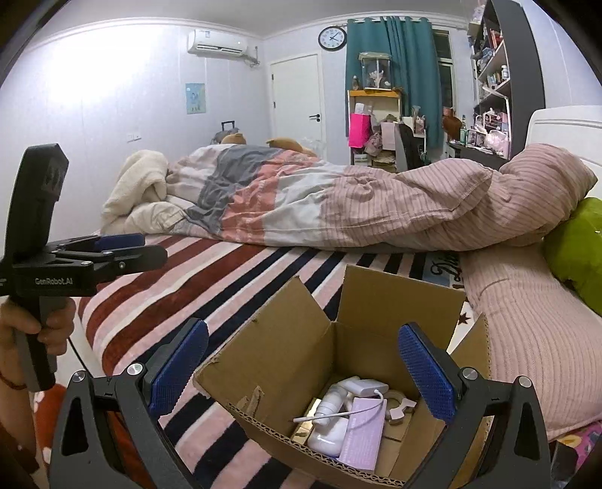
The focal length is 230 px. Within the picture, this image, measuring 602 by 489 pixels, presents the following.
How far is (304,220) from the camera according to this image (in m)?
0.575

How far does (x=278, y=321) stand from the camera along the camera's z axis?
0.202m

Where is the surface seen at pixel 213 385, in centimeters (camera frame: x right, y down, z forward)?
(-6.2, 9.3, 14.0)

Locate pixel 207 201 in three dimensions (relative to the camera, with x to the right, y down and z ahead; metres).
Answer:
(-0.318, -0.190, 0.741)

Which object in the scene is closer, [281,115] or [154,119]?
[154,119]

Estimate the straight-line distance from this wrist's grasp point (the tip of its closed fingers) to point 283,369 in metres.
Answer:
0.093

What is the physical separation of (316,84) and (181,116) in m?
1.820

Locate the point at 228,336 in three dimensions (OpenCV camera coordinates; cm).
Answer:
(-12.2, 13.6, 36.7)

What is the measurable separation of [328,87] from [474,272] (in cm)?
309.5

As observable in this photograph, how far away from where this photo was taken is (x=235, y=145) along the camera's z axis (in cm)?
81.7

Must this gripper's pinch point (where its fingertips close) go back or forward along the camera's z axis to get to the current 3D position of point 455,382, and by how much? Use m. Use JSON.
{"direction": "back", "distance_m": 0.071}

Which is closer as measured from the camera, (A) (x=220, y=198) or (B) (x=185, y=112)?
(A) (x=220, y=198)

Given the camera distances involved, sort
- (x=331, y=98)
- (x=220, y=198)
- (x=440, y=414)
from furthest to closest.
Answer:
(x=331, y=98)
(x=220, y=198)
(x=440, y=414)

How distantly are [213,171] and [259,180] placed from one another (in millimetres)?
209

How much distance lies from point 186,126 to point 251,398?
2793 millimetres

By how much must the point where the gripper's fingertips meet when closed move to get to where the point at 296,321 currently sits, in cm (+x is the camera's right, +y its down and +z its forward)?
(-0.5, 2.6, 8.9)

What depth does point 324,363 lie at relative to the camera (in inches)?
10.07

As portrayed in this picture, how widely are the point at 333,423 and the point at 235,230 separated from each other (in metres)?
0.570

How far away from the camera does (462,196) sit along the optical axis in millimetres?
350

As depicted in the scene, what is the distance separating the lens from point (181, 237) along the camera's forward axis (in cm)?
70.0

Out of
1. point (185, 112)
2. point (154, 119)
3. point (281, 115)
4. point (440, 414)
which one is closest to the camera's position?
point (440, 414)

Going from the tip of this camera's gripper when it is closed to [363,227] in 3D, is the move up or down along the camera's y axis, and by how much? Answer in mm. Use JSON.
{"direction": "up", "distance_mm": 100}

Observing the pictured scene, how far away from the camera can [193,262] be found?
570mm

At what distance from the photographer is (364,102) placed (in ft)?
7.443

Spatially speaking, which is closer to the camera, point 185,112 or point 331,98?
point 185,112

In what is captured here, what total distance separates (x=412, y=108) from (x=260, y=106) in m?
2.108

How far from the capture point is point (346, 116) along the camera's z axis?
98.96 inches
